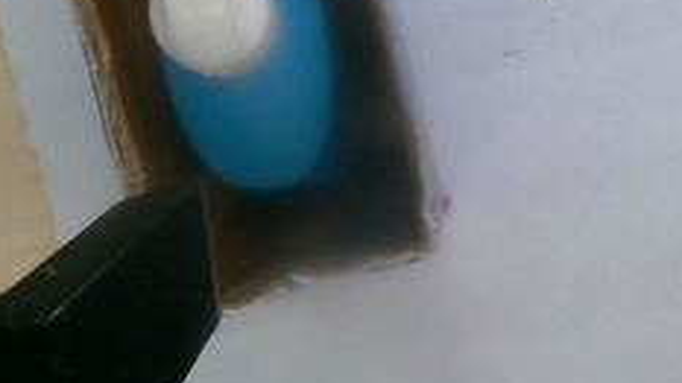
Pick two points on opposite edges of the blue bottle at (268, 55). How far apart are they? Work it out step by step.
Actual span ~ 4.9 cm
Opposite edges: (169, 81), (327, 40)
Span in pixels = sqrt((327 - 169)**2 + (81 - 40)**2) = 163 px
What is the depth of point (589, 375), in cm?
36.9
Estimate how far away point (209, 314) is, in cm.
9.9
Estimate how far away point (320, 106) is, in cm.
20.2
